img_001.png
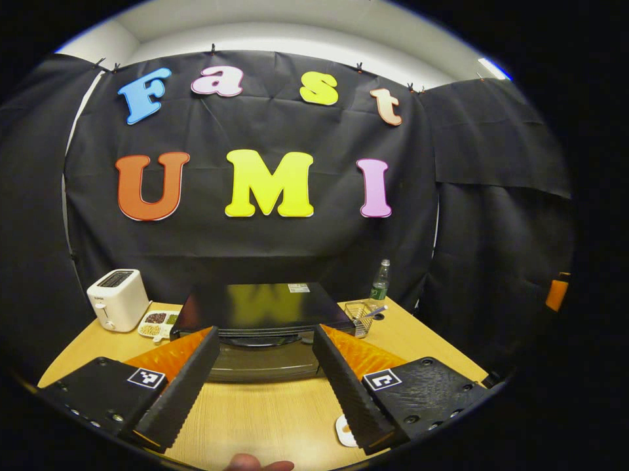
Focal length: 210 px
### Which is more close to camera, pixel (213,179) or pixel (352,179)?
pixel (213,179)

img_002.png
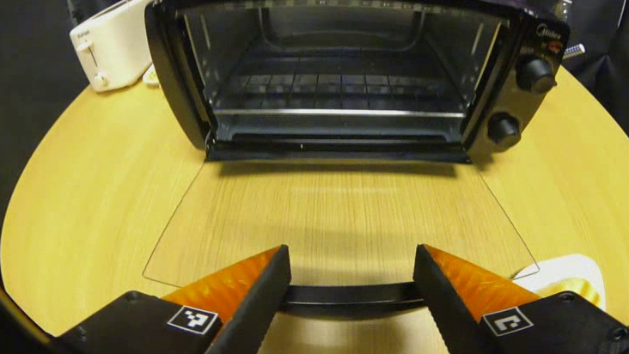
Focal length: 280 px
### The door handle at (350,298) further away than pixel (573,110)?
no

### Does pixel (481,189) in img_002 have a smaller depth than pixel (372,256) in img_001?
yes

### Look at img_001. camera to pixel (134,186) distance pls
about 53.4cm

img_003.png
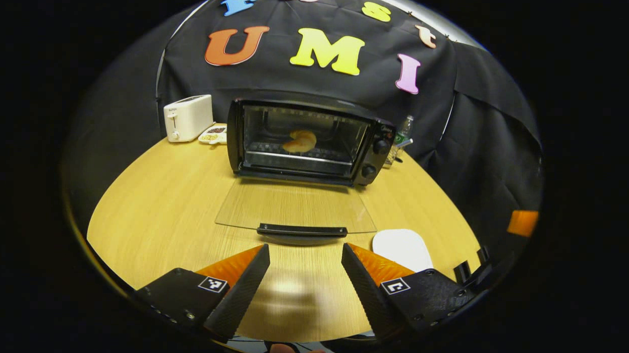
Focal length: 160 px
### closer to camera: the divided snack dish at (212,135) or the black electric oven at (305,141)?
the black electric oven

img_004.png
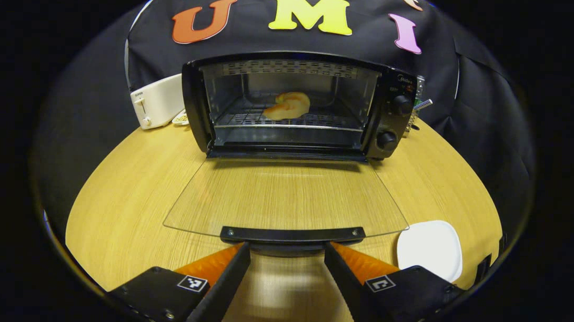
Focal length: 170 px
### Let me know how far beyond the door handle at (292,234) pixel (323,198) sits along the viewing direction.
about 7.3cm

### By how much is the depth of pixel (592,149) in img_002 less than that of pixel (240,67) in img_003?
25.8cm

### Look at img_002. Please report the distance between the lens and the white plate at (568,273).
about 15.9cm

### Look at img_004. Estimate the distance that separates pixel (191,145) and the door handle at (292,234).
about 29.9cm

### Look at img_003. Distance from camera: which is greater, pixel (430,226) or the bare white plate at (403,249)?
pixel (430,226)

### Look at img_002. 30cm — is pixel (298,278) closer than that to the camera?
yes

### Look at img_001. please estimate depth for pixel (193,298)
about 35.8cm

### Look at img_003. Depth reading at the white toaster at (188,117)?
about 35.6cm

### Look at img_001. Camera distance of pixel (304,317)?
about 34.7cm

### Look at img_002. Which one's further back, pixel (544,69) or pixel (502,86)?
pixel (502,86)

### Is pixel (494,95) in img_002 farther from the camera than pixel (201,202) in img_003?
no

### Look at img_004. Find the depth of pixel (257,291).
about 12.0cm

